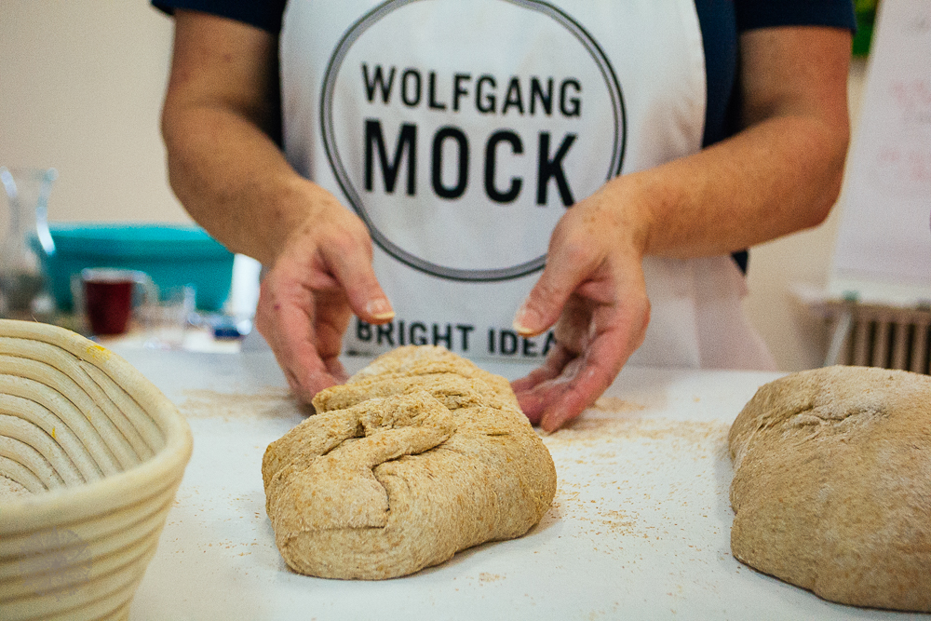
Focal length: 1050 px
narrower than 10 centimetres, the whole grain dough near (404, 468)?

no

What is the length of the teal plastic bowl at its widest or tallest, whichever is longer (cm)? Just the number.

29.7

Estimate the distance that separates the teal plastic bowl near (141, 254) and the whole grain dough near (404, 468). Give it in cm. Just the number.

100.6

